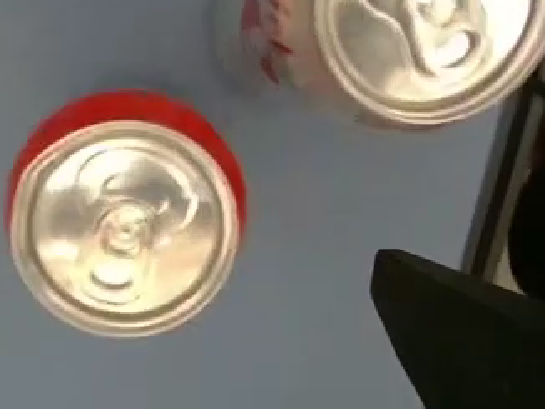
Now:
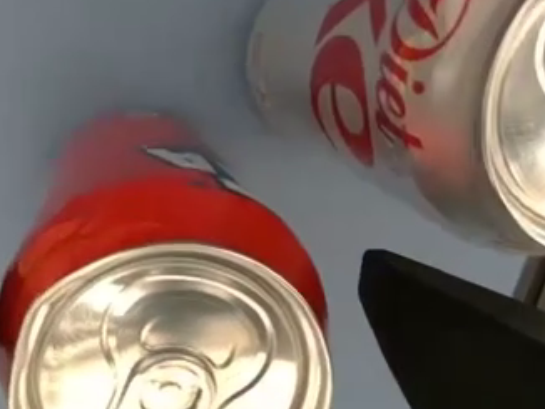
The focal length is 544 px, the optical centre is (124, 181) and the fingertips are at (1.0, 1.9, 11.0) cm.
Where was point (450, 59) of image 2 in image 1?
out of view
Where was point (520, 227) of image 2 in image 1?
[357, 100]
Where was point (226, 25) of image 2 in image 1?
[196, 12]
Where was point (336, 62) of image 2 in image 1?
[249, 11]
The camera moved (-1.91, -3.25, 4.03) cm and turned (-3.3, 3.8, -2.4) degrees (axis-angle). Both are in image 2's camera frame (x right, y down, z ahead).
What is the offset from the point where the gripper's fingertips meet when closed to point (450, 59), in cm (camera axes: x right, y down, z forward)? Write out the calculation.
Match in image 1: out of view, so can't triangulate
Estimated depth ≈ 9.2 cm
Right of the camera = (x - centre x) * depth / focal length = (450 - 124) * 9.2 / 544 = 5.5 cm
Down from the camera = (y - centre y) * depth / focal length = (59 - 181) * 9.2 / 544 = -2.1 cm
Offset = (right, down, depth) - fingertips = (5.5, -2.1, 9.2) - (1.0, 1.9, 11.0) = (4.5, -4.0, -1.8) cm
Would the fingertips close on that exact spot? no
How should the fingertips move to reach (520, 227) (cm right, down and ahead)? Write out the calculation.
Match in image 1: (357, 100)
Lens distortion: small
Without the rotation = (357, 100) rotated by (3.3, -3.8, 2.4) degrees = (321, 79)
Parallax in x = 321 - 520 = -199 px
Pixels from centre = 321 - 124 = 197 px
Depth = (focal length * move right - pixels from centre * move ahead) / parallax = (544 * (-1.91) - 197 * 4.03) / (-199) = (-1039.04 - 793.91) / (-199) = -1832.95 / (-199) = 9.2 cm
Right of the camera = (x - centre x) * depth / focal length = (520 - 124) * 9.2 / 544 = 6.7 cm
Down from the camera = (y - centre y) * depth / focal length = (227 - 181) * 9.2 / 544 = 0.8 cm
Offset = (right, down, depth) - fingertips = (6.7, 0.8, 9.2) - (1.0, 1.9, 11.0) = (5.7, -1.1, -1.8) cm
Would the fingertips close on that exact spot? no
